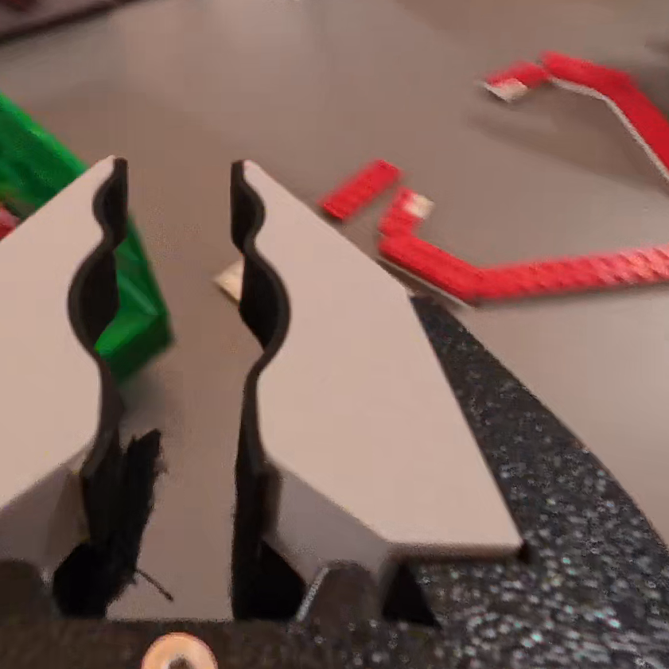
**Kindly provide the distance between the point at [322, 346] and the point at [115, 110]. (Unit: inches)**
15.0 inches

**please estimate depth for the point at [322, 346]
(Unit: inches)**
3.5 inches

**How far is the point at [25, 403] from me, looking through this camera in inches?**
2.8 inches

**How far away from the viewer does the point at [115, 110] sit in inches?**
15.8 inches

